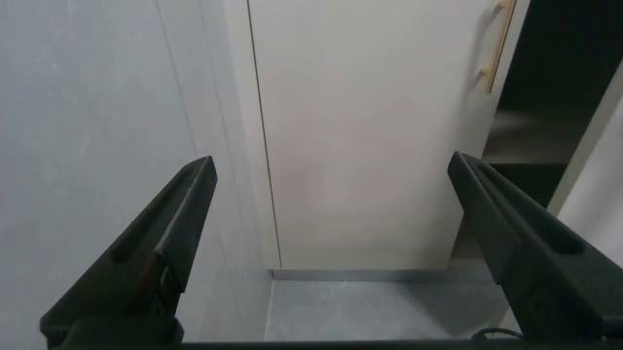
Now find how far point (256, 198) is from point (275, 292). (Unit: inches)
~13.0 inches

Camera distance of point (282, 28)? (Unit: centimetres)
~48.1 centimetres

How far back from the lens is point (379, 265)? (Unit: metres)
~0.856 metres

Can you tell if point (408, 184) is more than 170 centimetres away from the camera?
no

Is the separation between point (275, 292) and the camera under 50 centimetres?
no

